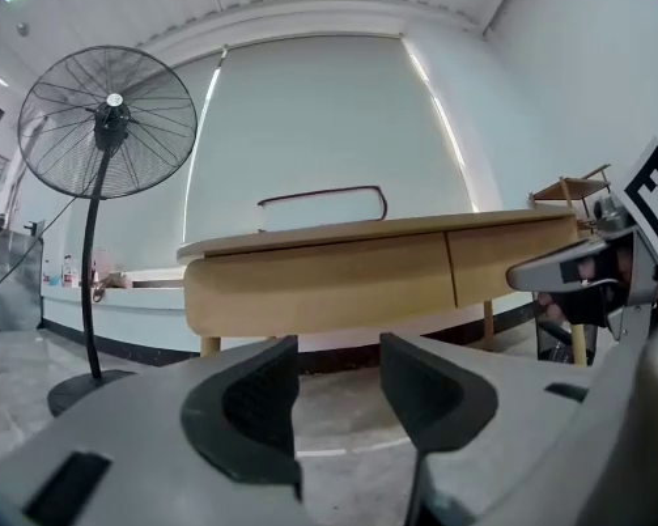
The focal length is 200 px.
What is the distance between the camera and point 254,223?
1002 mm

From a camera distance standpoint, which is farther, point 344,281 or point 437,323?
point 437,323

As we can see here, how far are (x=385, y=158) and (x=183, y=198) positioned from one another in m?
1.243

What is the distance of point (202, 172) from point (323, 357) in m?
1.231

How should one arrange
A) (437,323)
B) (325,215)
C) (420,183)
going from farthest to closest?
1. (420,183)
2. (437,323)
3. (325,215)

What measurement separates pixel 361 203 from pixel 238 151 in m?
1.167

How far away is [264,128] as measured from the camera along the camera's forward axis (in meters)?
1.050

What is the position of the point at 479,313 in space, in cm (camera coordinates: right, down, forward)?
(66.3, 24.2, 75.0)

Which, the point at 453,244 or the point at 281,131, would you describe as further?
the point at 281,131

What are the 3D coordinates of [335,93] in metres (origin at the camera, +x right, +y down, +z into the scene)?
(0.035, -1.157, 1.070)

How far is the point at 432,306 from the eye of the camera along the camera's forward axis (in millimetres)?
257

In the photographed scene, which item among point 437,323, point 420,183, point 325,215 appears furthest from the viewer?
point 420,183

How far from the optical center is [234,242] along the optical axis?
0.791 feet

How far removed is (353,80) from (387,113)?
1.325 feet

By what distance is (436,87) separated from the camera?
1030 mm

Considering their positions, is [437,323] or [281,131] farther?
[281,131]

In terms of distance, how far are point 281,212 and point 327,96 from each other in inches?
52.88

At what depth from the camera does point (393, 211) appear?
3.285 ft

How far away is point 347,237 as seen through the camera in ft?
0.793

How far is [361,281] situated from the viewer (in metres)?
0.259

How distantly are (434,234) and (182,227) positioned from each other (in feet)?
4.174

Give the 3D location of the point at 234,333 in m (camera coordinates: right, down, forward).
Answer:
(-0.131, 0.100, 0.261)

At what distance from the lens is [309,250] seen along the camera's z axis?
0.262 meters
